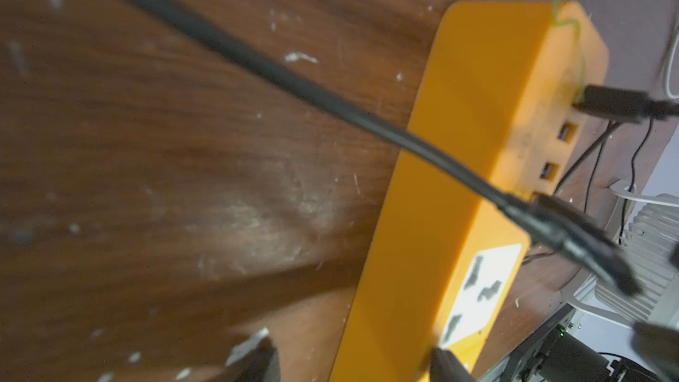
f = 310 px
Query: How far ahead of your fingertips is the orange-yellow power strip, counting only the way the gripper faces in centimeters? Number only.
Result: 1.6
Query: Sideways move to line up with the orange-yellow power strip, please. Measure in centimeters. Number only. Count left as positive.
Result: -4.0
Query: Do the fingers need to come up or go down in the wrist cam's view to aim at the orange-yellow power strip?
Result: up
